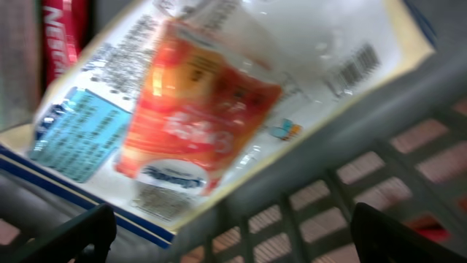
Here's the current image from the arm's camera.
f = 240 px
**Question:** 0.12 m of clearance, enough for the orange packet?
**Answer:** Yes.

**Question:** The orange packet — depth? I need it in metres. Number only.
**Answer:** 0.097

